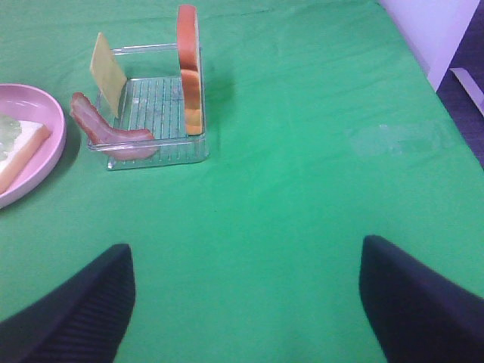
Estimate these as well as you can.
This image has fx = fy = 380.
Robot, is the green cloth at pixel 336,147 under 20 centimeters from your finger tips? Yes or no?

No

